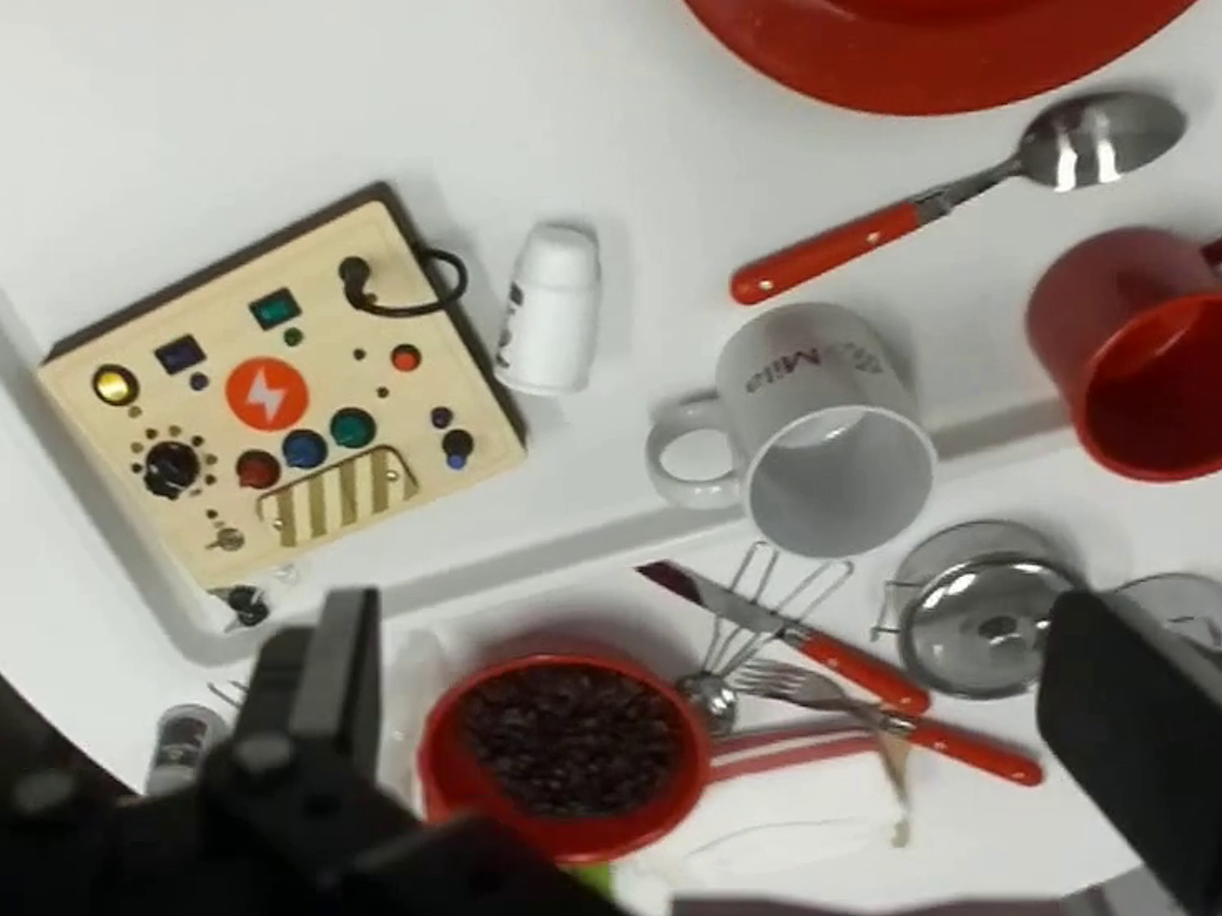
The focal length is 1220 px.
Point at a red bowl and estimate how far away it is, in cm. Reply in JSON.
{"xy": [582, 840], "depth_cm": 74.3}
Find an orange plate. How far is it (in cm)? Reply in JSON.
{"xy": [915, 0], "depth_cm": 49.7}
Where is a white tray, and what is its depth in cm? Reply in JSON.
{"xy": [95, 75], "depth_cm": 53.7}
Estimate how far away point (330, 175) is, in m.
0.558
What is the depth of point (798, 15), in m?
0.495
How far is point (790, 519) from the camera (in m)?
0.581
